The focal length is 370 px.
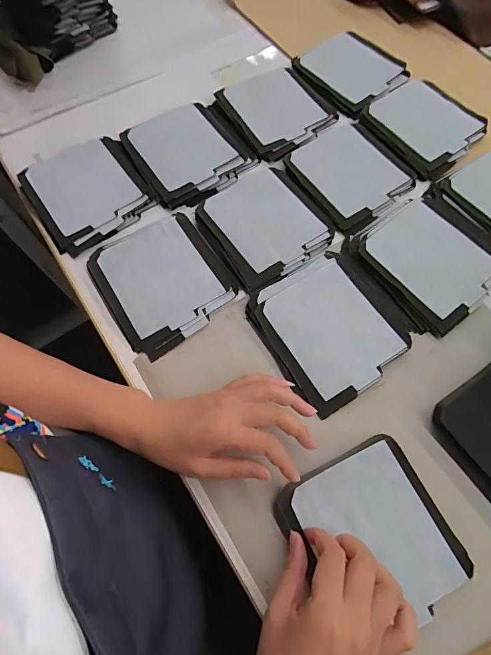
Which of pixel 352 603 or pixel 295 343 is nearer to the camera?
pixel 352 603

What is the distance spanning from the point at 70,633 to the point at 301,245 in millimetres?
391

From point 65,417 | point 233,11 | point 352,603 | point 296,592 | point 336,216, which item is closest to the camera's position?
point 352,603

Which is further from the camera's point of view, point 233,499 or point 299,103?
point 299,103

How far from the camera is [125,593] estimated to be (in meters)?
0.235

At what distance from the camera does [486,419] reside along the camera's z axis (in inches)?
14.48

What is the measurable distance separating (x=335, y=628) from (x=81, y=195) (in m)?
0.496

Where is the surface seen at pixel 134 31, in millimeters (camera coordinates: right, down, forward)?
(-184, -492, 622)

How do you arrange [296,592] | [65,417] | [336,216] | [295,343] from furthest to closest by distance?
[336,216] > [295,343] > [65,417] > [296,592]

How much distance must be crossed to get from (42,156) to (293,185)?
0.334 meters

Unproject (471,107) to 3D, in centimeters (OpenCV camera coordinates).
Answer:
(31.1, -30.4, 51.6)

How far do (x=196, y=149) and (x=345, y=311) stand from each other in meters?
0.291

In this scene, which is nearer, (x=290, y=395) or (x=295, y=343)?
(x=290, y=395)

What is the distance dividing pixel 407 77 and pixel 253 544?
656mm

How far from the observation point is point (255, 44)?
0.583 m

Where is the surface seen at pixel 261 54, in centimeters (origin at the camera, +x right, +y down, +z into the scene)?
(2.5, -41.9, 57.5)

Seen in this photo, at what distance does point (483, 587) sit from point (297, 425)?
0.206 metres

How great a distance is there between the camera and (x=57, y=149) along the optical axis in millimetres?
498

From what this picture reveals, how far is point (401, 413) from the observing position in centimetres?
38.1

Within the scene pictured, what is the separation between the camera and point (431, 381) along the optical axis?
0.390 metres

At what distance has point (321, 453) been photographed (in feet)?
1.210

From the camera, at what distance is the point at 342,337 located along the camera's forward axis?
0.402m

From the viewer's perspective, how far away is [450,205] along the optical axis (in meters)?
0.466
